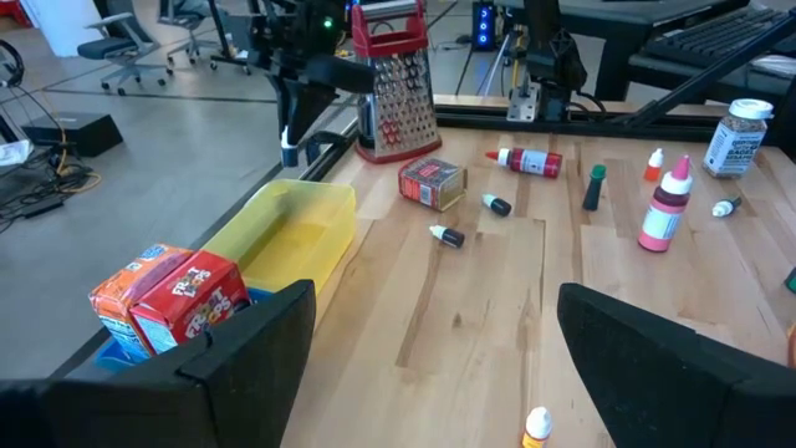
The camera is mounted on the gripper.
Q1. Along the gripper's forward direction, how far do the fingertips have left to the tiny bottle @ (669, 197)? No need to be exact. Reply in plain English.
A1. Around 0.28m to go.

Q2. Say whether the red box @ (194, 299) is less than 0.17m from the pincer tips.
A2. nope

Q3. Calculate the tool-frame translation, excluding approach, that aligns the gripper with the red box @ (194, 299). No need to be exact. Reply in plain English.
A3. It's 0.17m to the left and 0.10m down in the gripper's frame.

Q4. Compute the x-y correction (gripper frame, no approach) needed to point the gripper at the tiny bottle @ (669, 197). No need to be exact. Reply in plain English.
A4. You'd move 0.25m to the right and 0.05m down.

